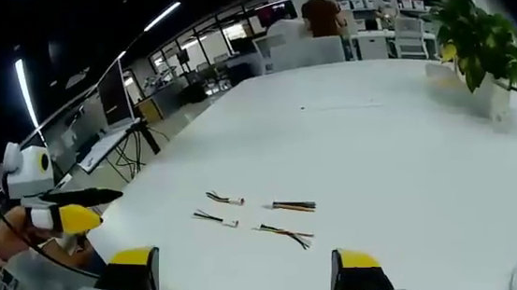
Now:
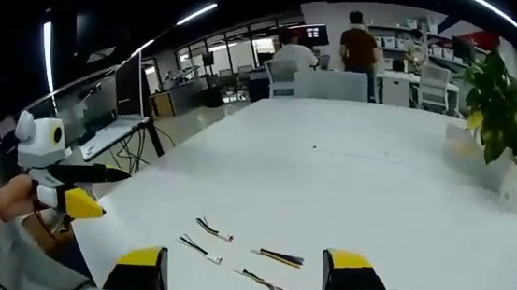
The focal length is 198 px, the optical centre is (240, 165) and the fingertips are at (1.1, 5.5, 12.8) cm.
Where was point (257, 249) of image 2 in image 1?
[269, 204]
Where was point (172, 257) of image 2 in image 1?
[189, 233]
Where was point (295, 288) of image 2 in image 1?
[314, 230]
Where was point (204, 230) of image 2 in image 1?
[215, 201]
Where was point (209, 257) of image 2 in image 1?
[226, 223]
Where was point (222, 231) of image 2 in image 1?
[233, 197]
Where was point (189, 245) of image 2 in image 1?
[203, 218]
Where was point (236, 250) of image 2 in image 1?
[249, 210]
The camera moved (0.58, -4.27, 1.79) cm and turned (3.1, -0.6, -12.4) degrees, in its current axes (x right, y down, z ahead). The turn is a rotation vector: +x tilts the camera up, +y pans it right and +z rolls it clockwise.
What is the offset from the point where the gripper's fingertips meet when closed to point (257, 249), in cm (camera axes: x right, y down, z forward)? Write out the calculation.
Same point in image 1: (269, 204)
Lens distortion: too large to triangulate
Estimated depth ≈ 28.6 cm
Right of the camera ≈ 2.7 cm
Down from the camera ≈ 13.1 cm
Offset = (right, down, depth) − fingertips = (2.7, 13.1, 28.6) − (1.1, 5.5, 12.8) = (1.6, 7.6, 15.8) cm
Between the fingers? no
